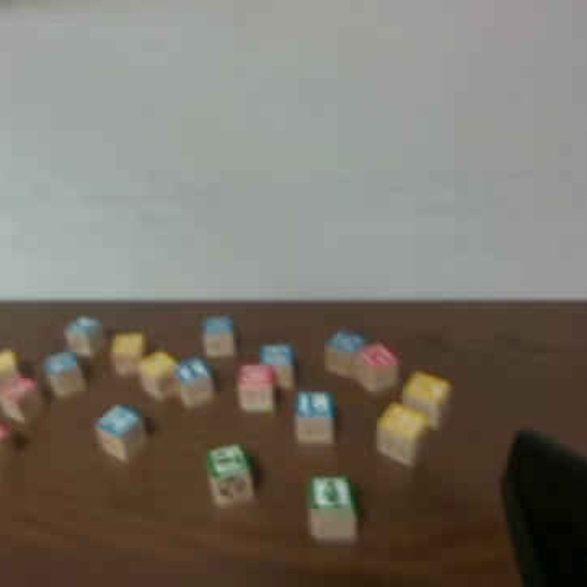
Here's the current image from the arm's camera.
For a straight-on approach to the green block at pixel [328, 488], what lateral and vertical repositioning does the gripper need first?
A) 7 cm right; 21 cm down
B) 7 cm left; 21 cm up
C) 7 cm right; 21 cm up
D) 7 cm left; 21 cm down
A) 7 cm right; 21 cm down
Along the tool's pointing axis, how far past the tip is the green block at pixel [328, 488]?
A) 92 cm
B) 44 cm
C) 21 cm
C) 21 cm
